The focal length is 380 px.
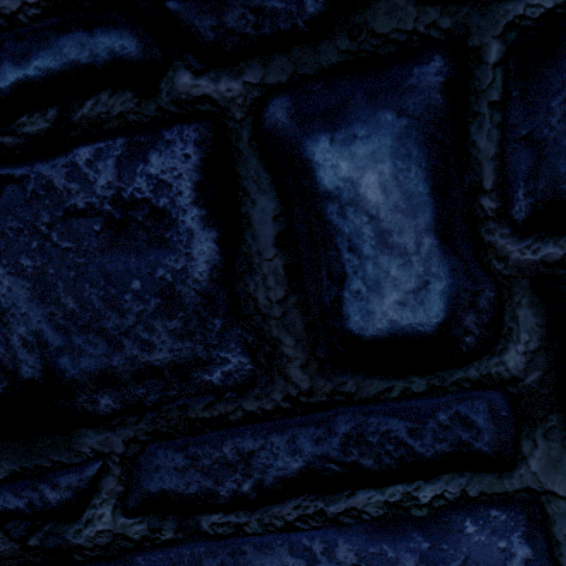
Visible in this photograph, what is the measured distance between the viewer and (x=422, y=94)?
0.72m

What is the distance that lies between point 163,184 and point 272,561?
30.7 inches

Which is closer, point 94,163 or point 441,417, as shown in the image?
point 441,417

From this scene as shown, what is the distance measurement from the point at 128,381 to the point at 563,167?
91 cm

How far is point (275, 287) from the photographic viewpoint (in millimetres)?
741

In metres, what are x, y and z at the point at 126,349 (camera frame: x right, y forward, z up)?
(-0.31, 0.76, -0.14)

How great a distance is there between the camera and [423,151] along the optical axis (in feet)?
2.37

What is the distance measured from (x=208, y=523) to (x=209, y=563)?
0.08m

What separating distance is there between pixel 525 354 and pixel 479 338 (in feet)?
0.30

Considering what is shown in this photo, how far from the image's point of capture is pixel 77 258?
78 centimetres

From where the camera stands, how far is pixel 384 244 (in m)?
0.72

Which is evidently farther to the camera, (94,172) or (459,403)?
(94,172)

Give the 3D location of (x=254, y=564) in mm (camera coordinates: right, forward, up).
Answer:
(-57, 732, -573)

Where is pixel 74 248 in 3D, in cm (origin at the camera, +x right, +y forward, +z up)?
(-40, 78, 6)

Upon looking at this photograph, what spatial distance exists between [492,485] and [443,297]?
0.38 m

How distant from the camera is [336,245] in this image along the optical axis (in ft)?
2.40

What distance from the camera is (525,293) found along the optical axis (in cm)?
70

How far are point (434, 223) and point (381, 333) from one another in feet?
0.75

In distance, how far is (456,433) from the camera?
0.70 meters

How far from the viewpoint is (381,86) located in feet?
2.40

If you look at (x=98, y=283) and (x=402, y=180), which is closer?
(x=402, y=180)
